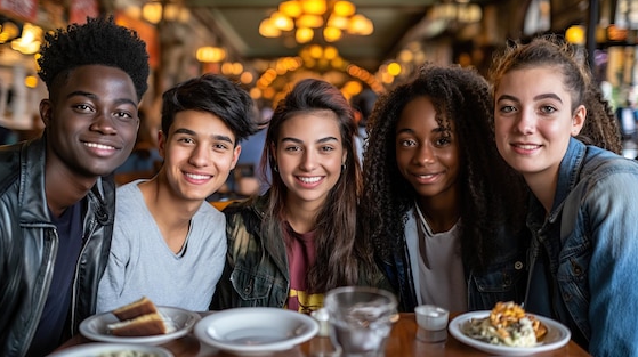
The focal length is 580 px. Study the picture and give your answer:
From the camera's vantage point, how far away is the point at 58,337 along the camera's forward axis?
6.31 feet

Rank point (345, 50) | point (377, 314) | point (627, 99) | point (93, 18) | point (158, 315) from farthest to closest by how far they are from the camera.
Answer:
point (345, 50)
point (627, 99)
point (93, 18)
point (158, 315)
point (377, 314)

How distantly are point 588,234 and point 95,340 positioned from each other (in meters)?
1.44

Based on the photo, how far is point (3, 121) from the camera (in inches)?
240

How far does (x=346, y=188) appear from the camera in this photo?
8.16ft

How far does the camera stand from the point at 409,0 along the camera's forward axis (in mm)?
12999

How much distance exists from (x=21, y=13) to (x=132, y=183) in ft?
15.9

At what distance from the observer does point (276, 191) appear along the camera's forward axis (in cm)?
247

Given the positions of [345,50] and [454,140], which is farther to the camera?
[345,50]

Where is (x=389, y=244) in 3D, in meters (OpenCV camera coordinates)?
(0.29, 0.27, 2.40)

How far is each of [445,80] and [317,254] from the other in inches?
35.5

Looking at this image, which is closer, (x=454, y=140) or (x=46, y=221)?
(x=46, y=221)

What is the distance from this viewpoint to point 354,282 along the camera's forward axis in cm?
229

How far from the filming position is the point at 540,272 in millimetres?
2022

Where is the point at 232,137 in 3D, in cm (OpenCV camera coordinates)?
(-33, -16, 224)

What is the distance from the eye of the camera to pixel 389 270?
243cm

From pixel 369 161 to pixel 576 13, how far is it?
26.4 feet

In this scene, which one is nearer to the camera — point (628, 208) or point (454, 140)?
point (628, 208)

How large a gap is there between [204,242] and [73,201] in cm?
53

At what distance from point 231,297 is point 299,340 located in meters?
0.93

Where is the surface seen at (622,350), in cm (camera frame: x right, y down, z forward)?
(87, 49, 168)

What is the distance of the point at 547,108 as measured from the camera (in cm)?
194

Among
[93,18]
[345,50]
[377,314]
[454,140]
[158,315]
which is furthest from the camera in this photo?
[345,50]
